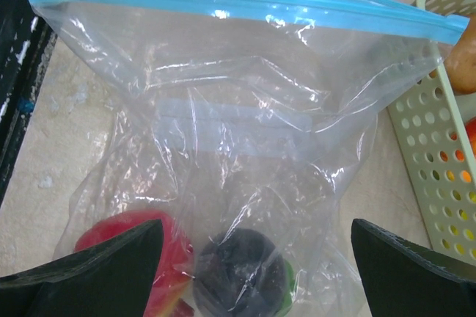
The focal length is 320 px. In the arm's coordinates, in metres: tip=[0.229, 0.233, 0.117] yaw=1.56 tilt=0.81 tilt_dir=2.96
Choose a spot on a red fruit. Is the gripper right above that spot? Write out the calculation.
Red fruit: pixel (172, 277)
Where the gripper would land: (232, 199)
Offset right in the picture ≈ -0.042 m
Offset up in the picture ≈ -0.038 m
Picture right, in the arm's axes = (cos(yaw), sin(yaw)) = (cos(1.56), sin(1.56)) = (0.011, 1.000)
Picture up, in the arm's axes = (-sin(yaw), cos(yaw)) = (-1.000, 0.011)
Move = offset right * picture right + offset up * picture up = -0.042 * (0.011, 1.000) + (-0.038) * (-1.000, 0.011) = (0.038, -0.042) m
Goal = tip + move = (0.229, 0.233) + (0.038, -0.042) = (0.267, 0.191) m
Length of the move = sqrt(0.038^2 + (-0.042)^2) = 0.057 m
Lined up (within 0.02 m)? 0.057 >= 0.02, so no
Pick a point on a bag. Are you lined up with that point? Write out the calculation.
Bag: pixel (231, 135)
Where the gripper would land: (232, 199)
Offset right in the picture ≈ -0.001 m
Offset up in the picture ≈ 0.051 m
Picture right, in the arm's axes = (cos(yaw), sin(yaw)) = (cos(1.56), sin(1.56)) = (0.011, 1.000)
Picture up, in the arm's axes = (-sin(yaw), cos(yaw)) = (-1.000, 0.011)
Move = offset right * picture right + offset up * picture up = -0.001 * (0.011, 1.000) + 0.051 * (-1.000, 0.011) = (-0.051, 0.000) m
Goal = tip + move = (0.229, 0.233) + (-0.051, 0.000) = (0.178, 0.233) m
Length of the move = sqrt((-0.051)^2 + 0.000^2) = 0.051 m
Lined up (within 0.02 m)? 0.051 >= 0.02, so no
